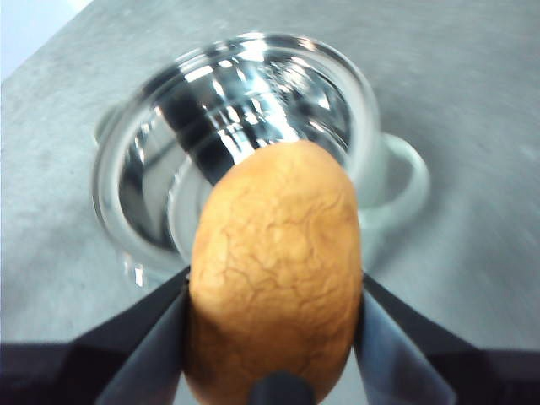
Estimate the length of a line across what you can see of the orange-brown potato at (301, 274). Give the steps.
Physical size ~ 4.5 cm
Edges: (192, 269), (361, 278)
Apparent size = sqrt((361 - 192)**2 + (278 - 269)**2) = 169 px
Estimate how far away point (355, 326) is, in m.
0.10
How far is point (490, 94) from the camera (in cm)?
41.8
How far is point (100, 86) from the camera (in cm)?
63.1
